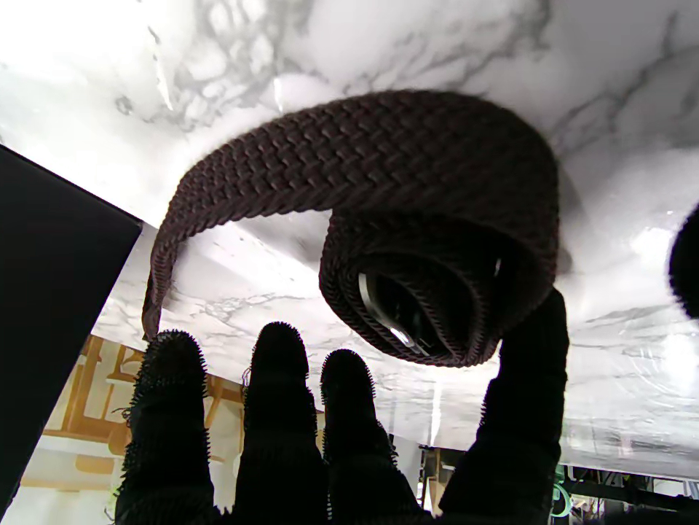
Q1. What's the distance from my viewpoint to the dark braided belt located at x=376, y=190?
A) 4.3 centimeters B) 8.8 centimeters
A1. B

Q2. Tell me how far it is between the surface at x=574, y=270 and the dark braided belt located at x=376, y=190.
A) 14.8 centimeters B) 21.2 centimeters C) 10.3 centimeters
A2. C

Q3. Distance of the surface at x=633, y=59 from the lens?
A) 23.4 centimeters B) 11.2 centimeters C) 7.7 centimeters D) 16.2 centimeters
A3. C

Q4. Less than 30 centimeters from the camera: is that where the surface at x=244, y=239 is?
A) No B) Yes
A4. B

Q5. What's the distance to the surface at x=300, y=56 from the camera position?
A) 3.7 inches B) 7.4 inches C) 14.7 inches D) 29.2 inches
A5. A

